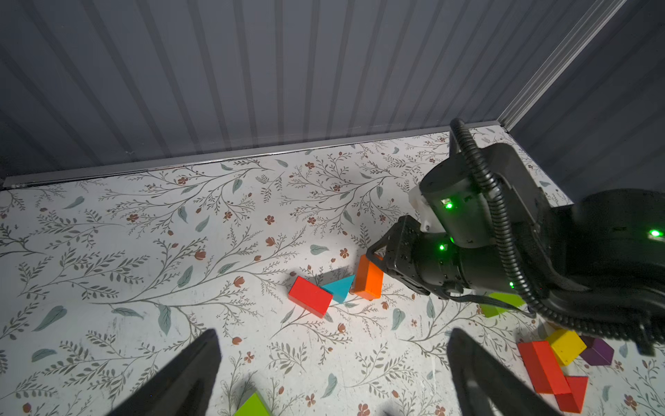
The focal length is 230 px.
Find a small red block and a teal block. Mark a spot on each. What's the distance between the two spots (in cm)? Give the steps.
Small red block: pixel (308, 295), depth ≈ 33.0 cm
Teal block: pixel (338, 288), depth ≈ 34.0 cm
Offset across the image ≈ 4.3 cm
Depth offset = 34.0 - 33.0 = 1.0 cm
Straight-line distance = √(offset across the image² + depth offset²) = √(4.3² + 1.0²) = 4.4 cm
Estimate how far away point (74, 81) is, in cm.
32.6
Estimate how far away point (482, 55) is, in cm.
53.1
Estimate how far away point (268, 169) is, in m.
0.472
